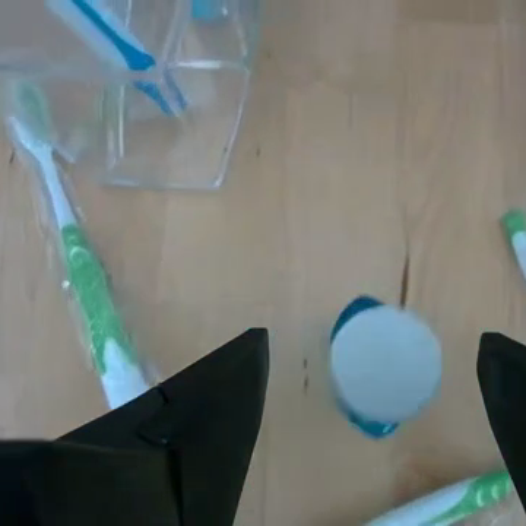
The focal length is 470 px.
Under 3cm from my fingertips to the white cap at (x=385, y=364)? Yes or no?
yes
